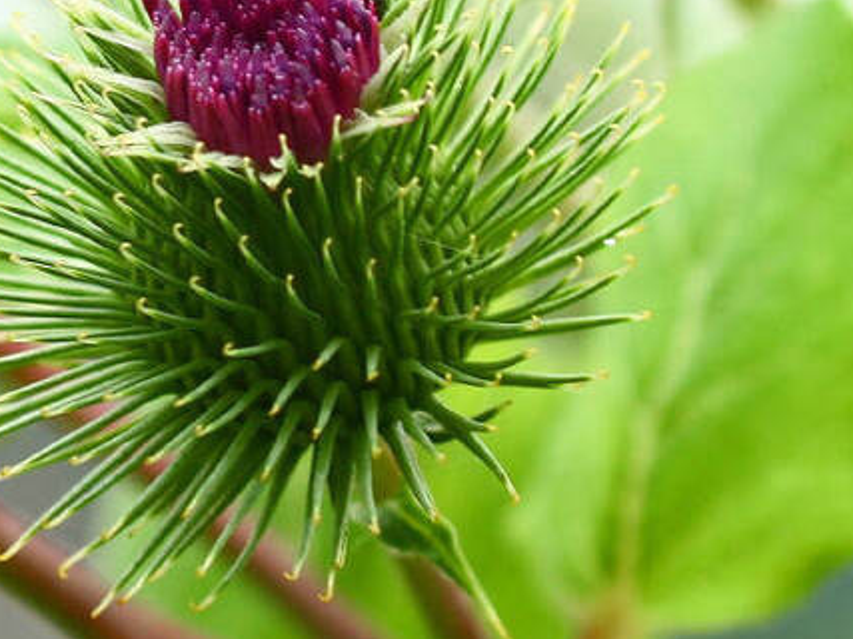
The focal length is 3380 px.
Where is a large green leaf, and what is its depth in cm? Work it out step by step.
Position in the image: (752, 344)
Opposite edges: (666, 628), (848, 14)
Size in the image = √((848 - 666)² + (628 - 14)²) = 640 px
Physical size ≈ 3.7 cm
Distance from the camera = focal length × physical size / size in the image = 3380 × 3.7 / 640 = 19.5 cm
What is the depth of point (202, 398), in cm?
16.5
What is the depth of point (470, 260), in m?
0.164
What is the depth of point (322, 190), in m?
0.160
